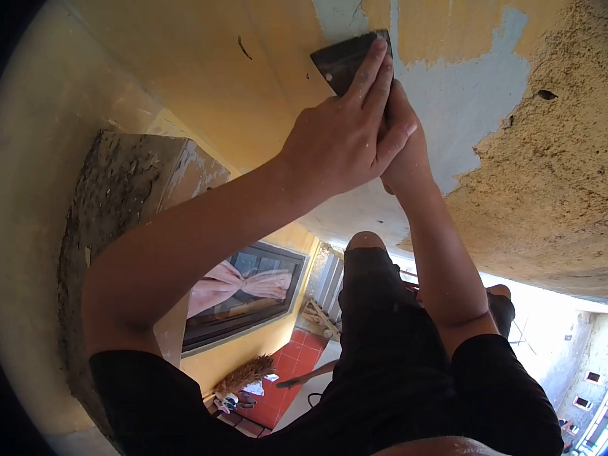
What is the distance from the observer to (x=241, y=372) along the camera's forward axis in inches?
47.15

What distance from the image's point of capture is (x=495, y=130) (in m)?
0.20

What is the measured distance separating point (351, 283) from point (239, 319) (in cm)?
102.2

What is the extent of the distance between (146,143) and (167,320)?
239 millimetres

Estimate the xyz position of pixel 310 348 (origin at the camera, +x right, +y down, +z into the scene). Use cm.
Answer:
(4.4, 130.9, 230.9)

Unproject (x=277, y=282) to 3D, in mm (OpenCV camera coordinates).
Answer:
(-226, 455, 1935)

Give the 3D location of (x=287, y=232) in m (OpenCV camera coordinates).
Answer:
(-0.106, 0.030, 1.498)

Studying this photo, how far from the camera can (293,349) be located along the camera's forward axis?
232.4cm

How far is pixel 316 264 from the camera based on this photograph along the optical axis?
2.44m

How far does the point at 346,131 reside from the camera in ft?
0.58

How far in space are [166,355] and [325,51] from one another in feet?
1.42

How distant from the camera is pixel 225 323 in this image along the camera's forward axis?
3.956ft

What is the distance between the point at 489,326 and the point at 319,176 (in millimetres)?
304

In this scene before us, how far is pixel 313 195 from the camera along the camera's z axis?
0.628ft

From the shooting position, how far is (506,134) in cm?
19.4

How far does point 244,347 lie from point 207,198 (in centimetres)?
135.7

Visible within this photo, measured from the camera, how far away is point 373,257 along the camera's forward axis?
0.59 m
